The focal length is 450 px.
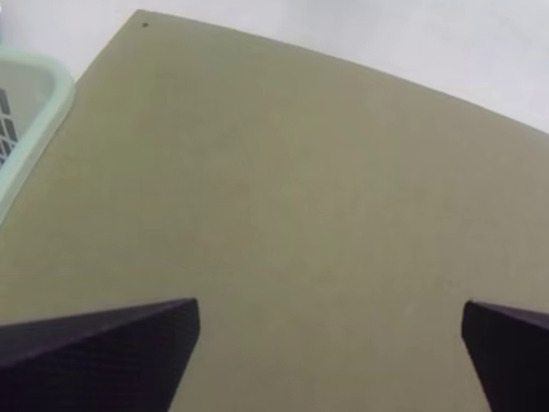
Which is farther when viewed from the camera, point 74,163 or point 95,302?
point 74,163

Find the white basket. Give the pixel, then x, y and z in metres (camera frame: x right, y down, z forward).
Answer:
(31, 145), at (-0.197, -0.047, 0.321)

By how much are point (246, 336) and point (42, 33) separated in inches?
26.21

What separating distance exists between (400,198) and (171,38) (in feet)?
0.920

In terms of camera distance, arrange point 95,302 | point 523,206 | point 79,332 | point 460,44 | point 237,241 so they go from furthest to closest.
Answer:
point 460,44 → point 523,206 → point 237,241 → point 95,302 → point 79,332

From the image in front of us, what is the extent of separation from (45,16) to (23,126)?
32.9 cm

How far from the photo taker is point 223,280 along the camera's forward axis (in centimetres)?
30.0

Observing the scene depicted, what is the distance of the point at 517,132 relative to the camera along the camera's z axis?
17.26 inches

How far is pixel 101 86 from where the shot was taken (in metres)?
0.382

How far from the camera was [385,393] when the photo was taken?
271mm

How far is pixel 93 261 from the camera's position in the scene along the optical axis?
293 millimetres

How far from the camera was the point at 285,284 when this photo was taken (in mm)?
305

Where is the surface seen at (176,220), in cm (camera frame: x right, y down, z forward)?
(-7.1, 1.1, 32.0)

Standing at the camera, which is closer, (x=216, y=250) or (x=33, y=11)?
(x=216, y=250)

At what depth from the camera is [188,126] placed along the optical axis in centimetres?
36.9

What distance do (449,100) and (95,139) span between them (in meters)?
0.357

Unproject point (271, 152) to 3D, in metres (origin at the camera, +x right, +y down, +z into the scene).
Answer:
(-0.003, -0.044, 0.367)

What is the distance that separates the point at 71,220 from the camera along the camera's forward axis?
0.307 metres
